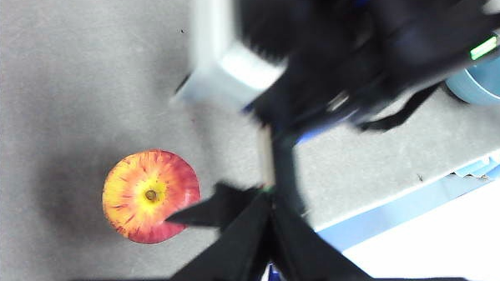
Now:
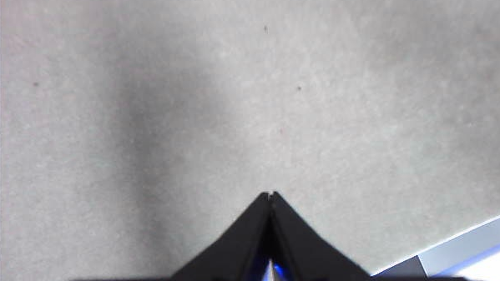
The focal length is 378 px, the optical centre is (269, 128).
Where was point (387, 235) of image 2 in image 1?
hidden
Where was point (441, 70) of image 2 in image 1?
hidden
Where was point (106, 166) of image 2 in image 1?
[12, 143]
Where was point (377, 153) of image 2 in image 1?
hidden
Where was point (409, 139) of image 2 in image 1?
hidden
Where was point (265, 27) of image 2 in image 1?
[182, 30]
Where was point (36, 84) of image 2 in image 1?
out of view
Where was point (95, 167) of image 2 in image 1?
[1, 144]
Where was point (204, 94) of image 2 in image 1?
[119, 83]
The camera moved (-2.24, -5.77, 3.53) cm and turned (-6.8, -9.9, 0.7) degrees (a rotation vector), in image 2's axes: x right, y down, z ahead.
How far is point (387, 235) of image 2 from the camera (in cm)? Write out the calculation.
In image 1: hidden, so can't triangulate
Depth by eye ≈ 34.9 cm
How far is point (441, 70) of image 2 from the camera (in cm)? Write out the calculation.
In image 1: hidden, so can't triangulate
Depth by eye ≈ 41.1 cm
